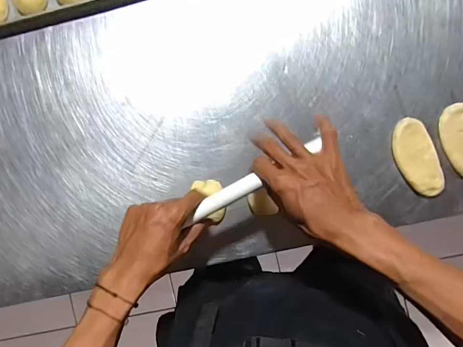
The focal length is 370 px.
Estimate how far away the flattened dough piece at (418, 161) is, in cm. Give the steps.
Edge pixels: (401, 119), (432, 197)
True size ≈ 12.3 cm
Size in the image = √((432 - 401)² + (197 - 119)²) = 84 px
Depth = focal length · true size / size in the image = 370 · 12.3 / 84 = 54.2 cm
